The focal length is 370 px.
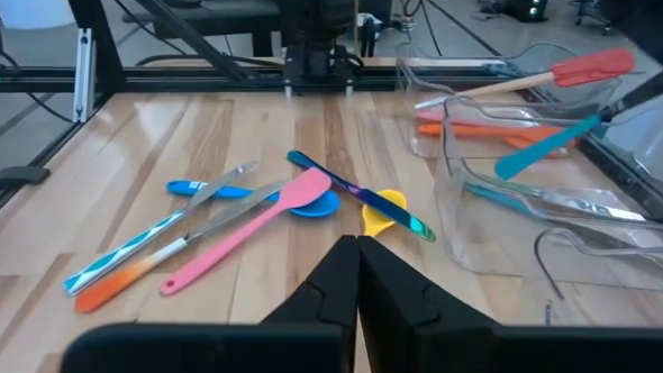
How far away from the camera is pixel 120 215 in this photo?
1.275 feet

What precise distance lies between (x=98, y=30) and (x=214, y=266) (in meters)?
0.474

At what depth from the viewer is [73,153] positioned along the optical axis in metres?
0.480

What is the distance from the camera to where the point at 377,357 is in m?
0.082

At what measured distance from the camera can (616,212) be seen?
417mm

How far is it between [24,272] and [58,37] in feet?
12.711

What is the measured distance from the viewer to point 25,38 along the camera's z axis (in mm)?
3185

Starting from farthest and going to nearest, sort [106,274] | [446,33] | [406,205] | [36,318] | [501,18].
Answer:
[501,18], [446,33], [406,205], [106,274], [36,318]

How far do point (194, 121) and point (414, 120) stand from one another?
13.20 inches

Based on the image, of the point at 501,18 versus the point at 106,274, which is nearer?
the point at 106,274

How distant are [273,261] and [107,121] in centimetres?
39.1

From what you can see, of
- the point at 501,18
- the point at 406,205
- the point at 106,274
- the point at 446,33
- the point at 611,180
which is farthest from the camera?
the point at 501,18

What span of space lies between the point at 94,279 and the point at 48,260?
0.061 metres

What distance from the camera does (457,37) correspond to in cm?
372.1

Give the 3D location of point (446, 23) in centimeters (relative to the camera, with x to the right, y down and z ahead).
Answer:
(129.6, -184.4, 415.0)

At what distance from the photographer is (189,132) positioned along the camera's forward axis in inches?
20.94

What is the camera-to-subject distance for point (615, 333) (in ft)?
0.117

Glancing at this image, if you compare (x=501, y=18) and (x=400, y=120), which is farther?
(x=501, y=18)

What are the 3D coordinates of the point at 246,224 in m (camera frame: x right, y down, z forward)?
(-0.090, 0.040, 0.384)

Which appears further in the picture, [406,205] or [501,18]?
[501,18]

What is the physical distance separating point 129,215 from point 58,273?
0.086m

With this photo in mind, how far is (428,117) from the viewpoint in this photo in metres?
0.551

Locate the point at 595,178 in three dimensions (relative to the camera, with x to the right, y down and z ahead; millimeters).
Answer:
(335, -11, 470)
